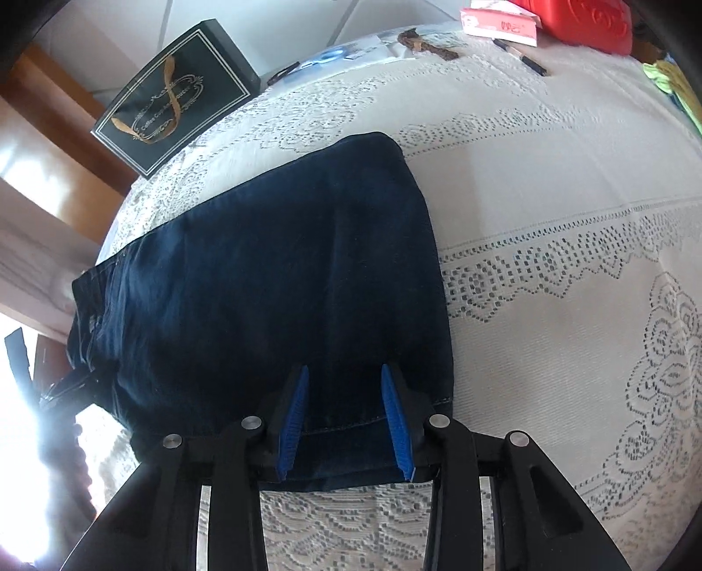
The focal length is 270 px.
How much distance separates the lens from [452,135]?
0.17 m

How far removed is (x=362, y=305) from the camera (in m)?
0.14

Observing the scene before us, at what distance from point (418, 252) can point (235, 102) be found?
16.46 inches

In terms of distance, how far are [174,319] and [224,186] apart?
16.0 centimetres

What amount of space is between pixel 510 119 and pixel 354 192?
161 mm

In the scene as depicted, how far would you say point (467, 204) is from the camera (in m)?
0.15

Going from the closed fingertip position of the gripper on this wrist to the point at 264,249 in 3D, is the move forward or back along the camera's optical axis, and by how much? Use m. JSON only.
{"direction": "forward", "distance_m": 0.047}

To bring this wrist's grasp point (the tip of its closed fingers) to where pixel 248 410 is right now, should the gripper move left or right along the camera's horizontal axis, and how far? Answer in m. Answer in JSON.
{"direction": "left", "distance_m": 0.059}

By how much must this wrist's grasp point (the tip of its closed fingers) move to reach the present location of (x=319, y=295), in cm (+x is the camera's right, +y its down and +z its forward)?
(-1.7, -3.9, 2.3)

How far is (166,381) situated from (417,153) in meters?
0.26

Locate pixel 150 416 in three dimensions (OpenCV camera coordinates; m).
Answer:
(-0.165, 0.097, 0.166)

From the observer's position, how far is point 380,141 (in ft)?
0.57

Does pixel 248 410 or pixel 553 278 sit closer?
pixel 553 278

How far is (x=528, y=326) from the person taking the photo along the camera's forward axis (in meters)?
0.12

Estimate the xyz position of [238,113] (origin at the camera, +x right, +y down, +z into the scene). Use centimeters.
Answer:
(-17.5, -30.4, 33.3)

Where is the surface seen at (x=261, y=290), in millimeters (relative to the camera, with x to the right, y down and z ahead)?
(-55, -7, 167)

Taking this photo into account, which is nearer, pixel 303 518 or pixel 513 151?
pixel 303 518

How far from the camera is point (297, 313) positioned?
153 millimetres

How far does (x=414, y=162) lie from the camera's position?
17.6 cm

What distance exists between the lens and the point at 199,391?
0.518ft

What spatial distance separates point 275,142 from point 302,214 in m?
0.15

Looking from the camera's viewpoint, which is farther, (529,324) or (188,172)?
(188,172)

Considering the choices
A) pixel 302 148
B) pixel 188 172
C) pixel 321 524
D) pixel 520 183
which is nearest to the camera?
pixel 321 524

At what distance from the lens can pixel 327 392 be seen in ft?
0.43

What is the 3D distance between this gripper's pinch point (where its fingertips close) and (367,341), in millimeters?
19

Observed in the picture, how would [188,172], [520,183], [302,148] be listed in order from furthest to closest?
[188,172], [302,148], [520,183]

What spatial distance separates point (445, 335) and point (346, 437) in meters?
0.07
